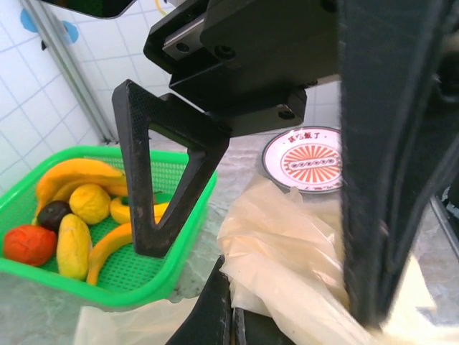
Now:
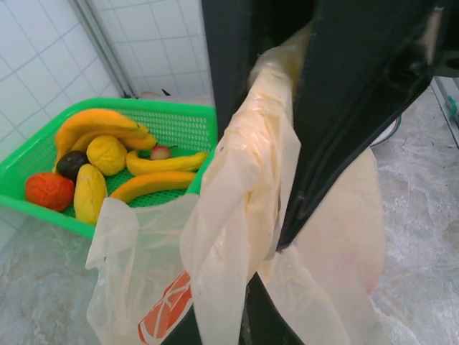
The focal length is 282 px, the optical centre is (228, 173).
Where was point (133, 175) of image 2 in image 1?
[118, 222]
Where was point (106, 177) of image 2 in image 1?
[90, 225]
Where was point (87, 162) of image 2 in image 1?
[70, 211]
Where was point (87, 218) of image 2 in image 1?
[71, 272]
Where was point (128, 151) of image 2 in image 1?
[111, 198]
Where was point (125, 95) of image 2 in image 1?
[104, 140]
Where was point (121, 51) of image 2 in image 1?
[101, 98]
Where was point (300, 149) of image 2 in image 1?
moved
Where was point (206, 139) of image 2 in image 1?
hidden
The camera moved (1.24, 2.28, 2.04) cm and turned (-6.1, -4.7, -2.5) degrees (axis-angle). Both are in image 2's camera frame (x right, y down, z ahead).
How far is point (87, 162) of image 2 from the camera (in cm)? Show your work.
In image 1: (70, 211)
Lens distortion: small
Corrected for the turn = (70, 211) rotated by (6.1, 4.7, 2.5) degrees = (99, 174)
Shift in x = 99 - 87 = 12 px
Pixels from centre = 99 - 228 = -129 px
Depth = (focal length × move right - pixels from centre × move ahead) / shift = (282 × 1.24 - (-129) × 2.04) / 12 = (349.68 - (-263.16)) / 12 = 612.84 / 12 = 51.1 cm
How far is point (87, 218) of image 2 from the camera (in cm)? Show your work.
In image 1: (71, 272)
Lens distortion: small
Corrected for the turn = (71, 272) rotated by (6.1, 4.7, 2.5) degrees = (101, 230)
Shift in x = 101 - 87 = 14 px
Pixels from centre = 101 - 228 = -127 px
Depth = (focal length × move right - pixels from centre × move ahead) / shift = (282 × 1.24 - (-127) × 2.04) / 14 = (349.68 - (-259.08)) / 14 = 608.76 / 14 = 43.5 cm
